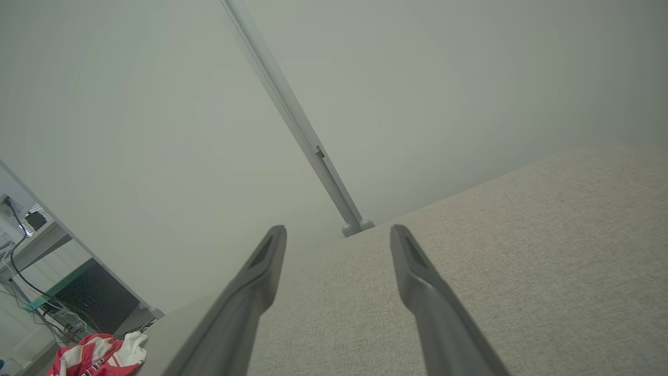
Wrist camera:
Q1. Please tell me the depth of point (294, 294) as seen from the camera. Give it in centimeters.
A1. 39.9 cm

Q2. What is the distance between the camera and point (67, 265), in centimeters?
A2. 255.8 cm

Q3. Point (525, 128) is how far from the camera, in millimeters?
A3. 618 mm

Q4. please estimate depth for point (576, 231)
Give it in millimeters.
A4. 253 mm

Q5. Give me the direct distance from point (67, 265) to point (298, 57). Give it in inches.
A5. 135.1 in

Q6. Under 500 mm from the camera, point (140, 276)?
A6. no

